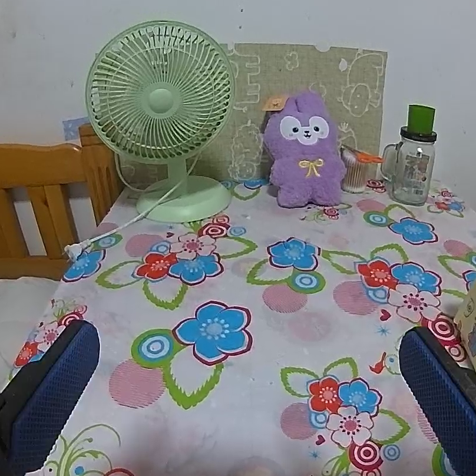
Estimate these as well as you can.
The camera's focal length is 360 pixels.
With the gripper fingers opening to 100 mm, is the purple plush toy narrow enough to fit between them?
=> No
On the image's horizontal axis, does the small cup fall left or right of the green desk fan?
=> right
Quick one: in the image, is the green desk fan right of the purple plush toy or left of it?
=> left
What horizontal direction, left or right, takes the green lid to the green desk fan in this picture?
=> left
